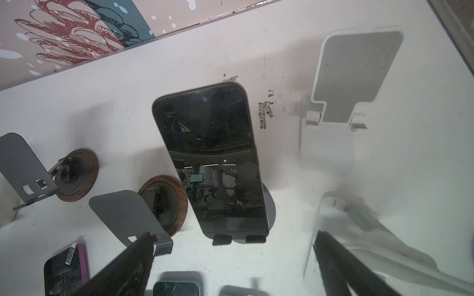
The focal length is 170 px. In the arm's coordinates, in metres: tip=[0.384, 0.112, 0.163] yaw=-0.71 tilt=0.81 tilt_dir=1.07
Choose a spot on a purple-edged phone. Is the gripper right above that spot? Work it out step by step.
Purple-edged phone: at (66, 276)
Where the gripper would land: (250, 225)
Offset right in the picture ≈ -0.298 m
Offset up in the picture ≈ -0.082 m
Picture right, in the arm's axes = (cos(yaw), sin(yaw)) = (cos(-0.71), sin(-0.71)) = (0.758, -0.652)
Picture up, in the arm's axes = (-sin(yaw), cos(yaw)) = (0.652, 0.758)
Move = offset right × picture right + offset up × picture up = -0.298 × (0.758, -0.652) + (-0.082) × (0.652, 0.758) = (-0.279, 0.132) m
Target = tip + move = (0.384, 0.112) + (-0.279, 0.132) = (0.105, 0.244) m
Distance to move = √((-0.279)² + 0.132²) = 0.309 m
Lined up (within 0.02 m)? 0.309 ≥ 0.02, so no
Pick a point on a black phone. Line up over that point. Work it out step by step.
Black phone: at (201, 117)
Where the gripper would land: (250, 225)
Offset right in the picture ≈ -0.023 m
Offset up in the picture ≈ 0.073 m
Picture right, in the arm's axes = (cos(yaw), sin(yaw)) = (cos(-0.71), sin(-0.71)) = (0.758, -0.652)
Picture up, in the arm's axes = (-sin(yaw), cos(yaw)) = (0.652, 0.758)
Move = offset right × picture right + offset up × picture up = -0.023 × (0.758, -0.652) + 0.073 × (0.652, 0.758) = (0.030, 0.070) m
Target = tip + move = (0.384, 0.112) + (0.030, 0.070) = (0.414, 0.182) m
Distance to move = √(0.030² + 0.070²) = 0.076 m
Lined up before moving (within 0.02 m)? 0.076 ≥ 0.02, so no
